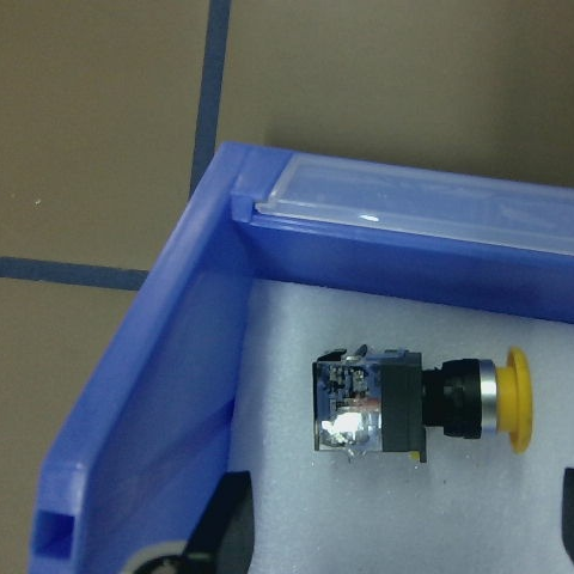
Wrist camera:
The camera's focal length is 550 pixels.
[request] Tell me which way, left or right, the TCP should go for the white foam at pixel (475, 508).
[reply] right
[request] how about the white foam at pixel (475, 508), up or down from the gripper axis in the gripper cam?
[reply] down
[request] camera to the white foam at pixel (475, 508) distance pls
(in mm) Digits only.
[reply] 226
